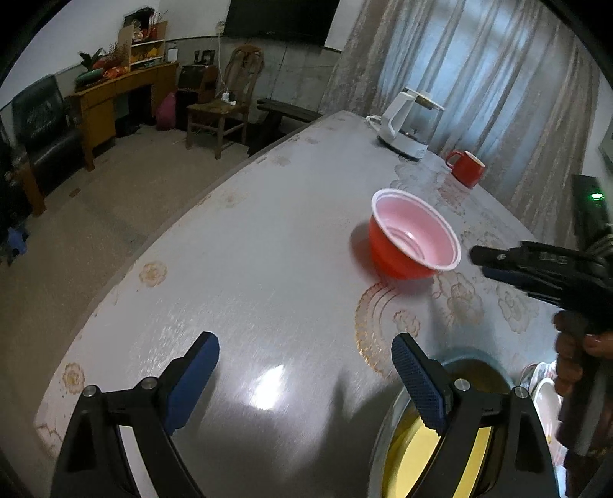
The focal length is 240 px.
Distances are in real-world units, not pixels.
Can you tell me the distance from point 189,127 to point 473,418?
7.418ft

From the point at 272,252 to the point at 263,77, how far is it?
6.992 feet

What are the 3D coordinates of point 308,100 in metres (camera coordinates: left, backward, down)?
(-0.032, -1.599, -1.379)

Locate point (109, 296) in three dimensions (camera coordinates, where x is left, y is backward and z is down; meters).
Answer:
(0.166, -0.148, 0.025)

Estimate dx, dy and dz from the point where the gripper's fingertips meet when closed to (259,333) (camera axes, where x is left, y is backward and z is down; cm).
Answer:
(3.4, -4.1, 1.5)

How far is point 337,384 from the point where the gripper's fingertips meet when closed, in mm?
67

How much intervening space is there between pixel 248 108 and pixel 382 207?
205.4 cm

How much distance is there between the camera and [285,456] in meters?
0.121

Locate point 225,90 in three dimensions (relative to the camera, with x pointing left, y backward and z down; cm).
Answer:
(72.9, -161.1, -160.3)

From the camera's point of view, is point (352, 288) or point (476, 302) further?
point (476, 302)

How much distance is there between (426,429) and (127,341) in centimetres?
25.3

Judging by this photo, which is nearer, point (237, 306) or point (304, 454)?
point (304, 454)

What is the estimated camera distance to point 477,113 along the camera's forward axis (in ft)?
3.484

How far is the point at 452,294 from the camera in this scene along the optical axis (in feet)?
0.829

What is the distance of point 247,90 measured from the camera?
62.40 inches

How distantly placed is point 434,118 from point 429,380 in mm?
599

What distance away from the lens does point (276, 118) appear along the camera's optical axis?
1.650 meters

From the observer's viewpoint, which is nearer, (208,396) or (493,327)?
(208,396)

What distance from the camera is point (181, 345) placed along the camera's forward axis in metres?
0.149

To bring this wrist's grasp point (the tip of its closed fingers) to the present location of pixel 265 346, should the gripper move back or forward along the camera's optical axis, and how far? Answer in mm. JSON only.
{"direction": "forward", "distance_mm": 36}

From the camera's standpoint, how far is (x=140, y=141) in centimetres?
167.8

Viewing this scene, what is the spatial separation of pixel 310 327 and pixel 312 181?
21.0 centimetres

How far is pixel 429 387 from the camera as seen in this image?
7.1cm

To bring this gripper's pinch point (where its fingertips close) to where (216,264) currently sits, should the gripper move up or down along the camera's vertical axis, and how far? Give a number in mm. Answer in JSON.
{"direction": "up", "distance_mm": 37}

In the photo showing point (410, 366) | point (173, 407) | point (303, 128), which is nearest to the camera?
point (173, 407)

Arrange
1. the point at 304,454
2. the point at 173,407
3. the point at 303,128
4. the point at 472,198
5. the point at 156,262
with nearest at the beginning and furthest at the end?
1. the point at 173,407
2. the point at 304,454
3. the point at 156,262
4. the point at 303,128
5. the point at 472,198

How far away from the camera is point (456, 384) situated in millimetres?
69
